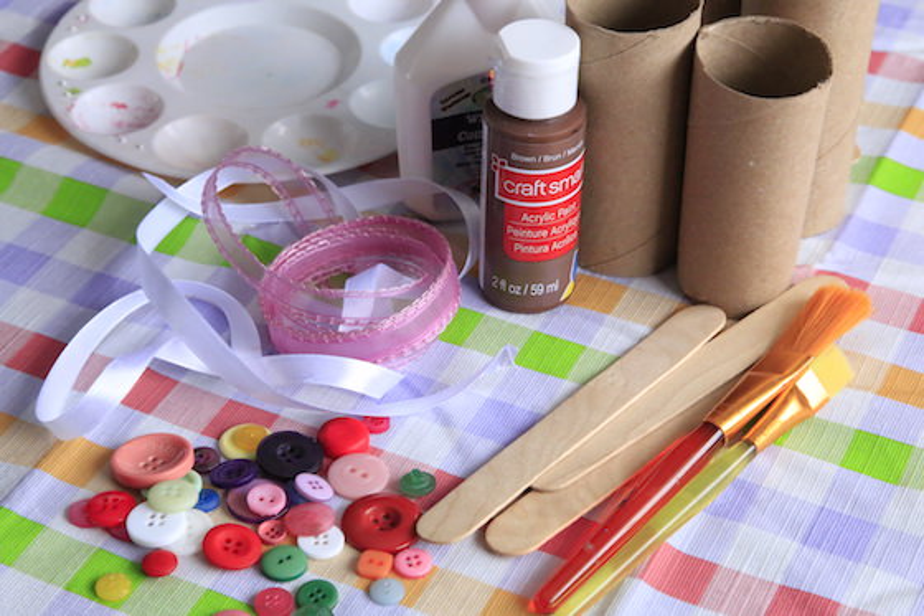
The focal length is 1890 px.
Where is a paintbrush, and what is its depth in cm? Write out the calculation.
Position in the image: (708, 435)
Edges: (533, 610), (863, 293)
Span in the image = √((863 − 533)² + (610 − 293)²) = 458 px
Actual span ≈ 14.5 cm
Depth = focal length × actual span ÷ span in the image = 1890 × 14.5 ÷ 458 = 59.8 cm
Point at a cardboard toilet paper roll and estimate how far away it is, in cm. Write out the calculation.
Position in the image: (751, 159)
Edges: (728, 311), (771, 17)
Span in the image = √((771 − 728)² + (311 − 17)²) = 297 px
Actual span ≈ 9.8 cm
Depth = focal length × actual span ÷ span in the image = 1890 × 9.8 ÷ 297 = 62.4 cm
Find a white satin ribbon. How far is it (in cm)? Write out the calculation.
Position in the image: (241, 327)
Edges: (56, 360), (469, 268)
Span in the image = √((469 − 56)² + (360 − 268)²) = 423 px
Actual span ≈ 14.1 cm
Depth = focal length × actual span ÷ span in the image = 1890 × 14.1 ÷ 423 = 63.0 cm
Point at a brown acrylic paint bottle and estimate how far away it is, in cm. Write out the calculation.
Position in the image: (532, 169)
Edges: (525, 311), (538, 20)
Span in the image = √((538 − 525)² + (311 − 20)²) = 291 px
Actual span ≈ 9.6 cm
Depth = focal length × actual span ÷ span in the image = 1890 × 9.6 ÷ 291 = 62.4 cm
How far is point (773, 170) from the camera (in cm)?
61.7
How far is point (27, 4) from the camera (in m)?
0.823
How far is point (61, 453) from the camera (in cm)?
61.1
